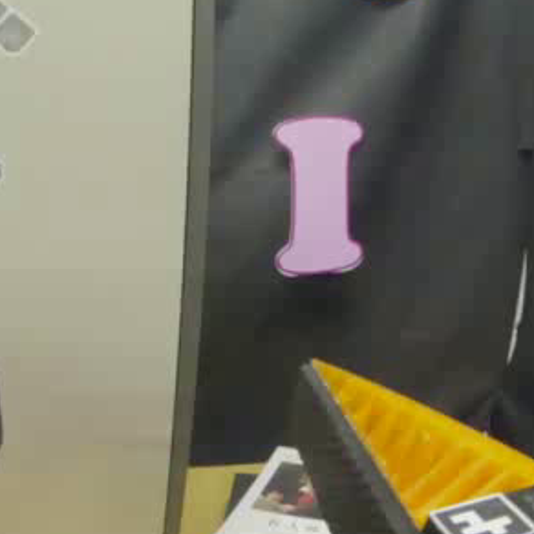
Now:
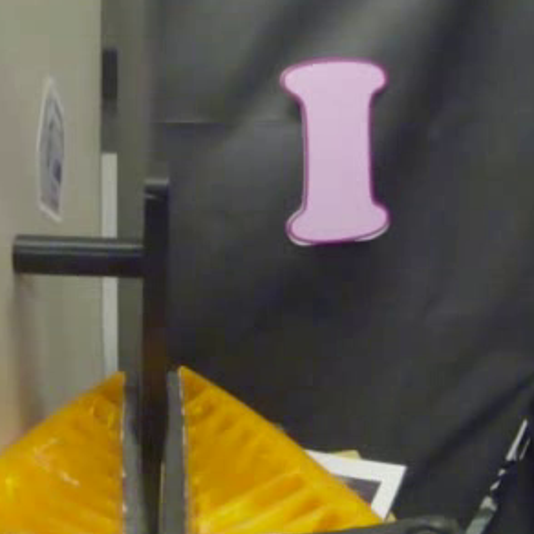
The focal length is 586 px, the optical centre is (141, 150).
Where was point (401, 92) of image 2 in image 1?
[375, 144]
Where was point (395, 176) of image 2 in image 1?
[369, 217]
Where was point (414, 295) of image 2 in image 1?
[383, 320]
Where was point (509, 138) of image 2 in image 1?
[468, 182]
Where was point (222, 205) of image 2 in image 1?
[219, 241]
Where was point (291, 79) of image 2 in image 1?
[282, 133]
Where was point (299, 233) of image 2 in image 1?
[286, 265]
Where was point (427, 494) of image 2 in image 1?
hidden
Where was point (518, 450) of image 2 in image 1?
hidden
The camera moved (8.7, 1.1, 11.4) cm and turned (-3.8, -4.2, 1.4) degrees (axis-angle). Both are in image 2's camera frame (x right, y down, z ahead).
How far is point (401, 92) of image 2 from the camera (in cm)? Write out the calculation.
In image 1: (375, 144)
Lens distortion: too large to triangulate
Depth: about 84.9 cm
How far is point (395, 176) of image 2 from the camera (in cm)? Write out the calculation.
In image 1: (369, 217)
Lens distortion: too large to triangulate
Depth: about 87.1 cm
